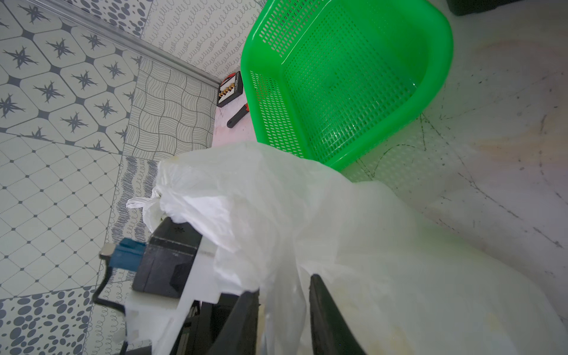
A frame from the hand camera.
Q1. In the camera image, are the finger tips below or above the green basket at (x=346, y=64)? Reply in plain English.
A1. The finger tips appear below the green basket at (x=346, y=64) in the camera image.

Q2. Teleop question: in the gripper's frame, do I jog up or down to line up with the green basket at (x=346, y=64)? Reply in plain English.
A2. In the tool frame, pointing straight at the green basket at (x=346, y=64) requires the gripper to move up.

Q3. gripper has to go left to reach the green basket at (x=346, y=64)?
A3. No.

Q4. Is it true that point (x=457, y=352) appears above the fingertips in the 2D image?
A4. No.

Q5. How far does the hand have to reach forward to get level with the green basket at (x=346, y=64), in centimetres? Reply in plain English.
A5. The approach depth from the fingertips to the green basket at (x=346, y=64) is about 34cm.

